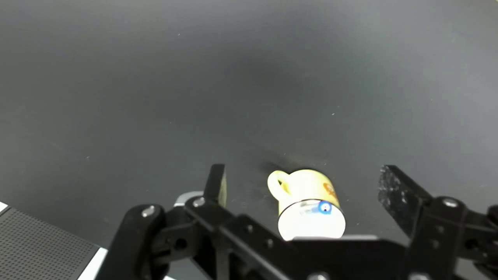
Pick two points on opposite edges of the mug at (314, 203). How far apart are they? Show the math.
True span ≈ 9.0 cm
Edges: (278, 205), (338, 202)
Span in pixels = √((338 - 278)² + (205 - 202)²) = 60 px
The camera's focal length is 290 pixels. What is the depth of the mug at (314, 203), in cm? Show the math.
Depth = focal length · true span / span in pixels = 290 · 9.0 / 60 = 43.5 cm
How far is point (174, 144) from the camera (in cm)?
46.3
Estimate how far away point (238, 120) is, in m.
0.43
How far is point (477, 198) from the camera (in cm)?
46.1
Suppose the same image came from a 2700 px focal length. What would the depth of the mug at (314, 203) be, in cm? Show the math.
Depth = focal length · true span / span in pixels = 2700 · 9.0 / 60 = 405.0 cm
